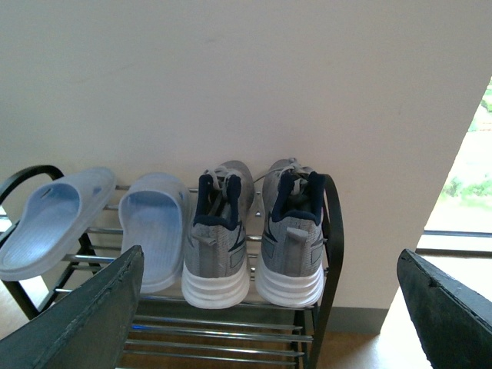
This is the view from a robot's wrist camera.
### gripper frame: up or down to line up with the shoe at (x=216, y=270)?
Down.

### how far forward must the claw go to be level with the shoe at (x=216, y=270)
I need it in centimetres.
17.5 centimetres.

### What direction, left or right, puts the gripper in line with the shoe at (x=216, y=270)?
Left.

